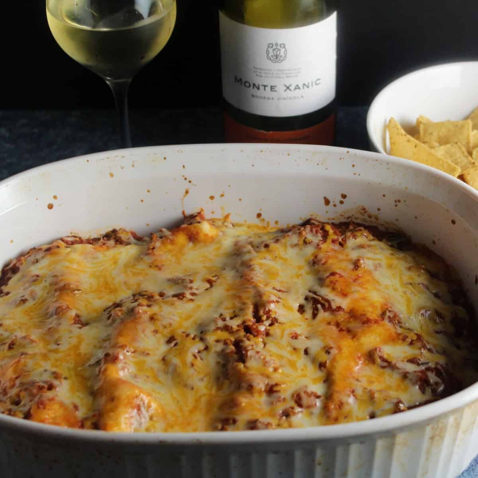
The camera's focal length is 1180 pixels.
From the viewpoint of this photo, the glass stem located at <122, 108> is 80.9 cm away.
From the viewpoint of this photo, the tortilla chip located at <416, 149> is 76.0 cm away.
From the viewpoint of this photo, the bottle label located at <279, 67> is 77.2 cm away.
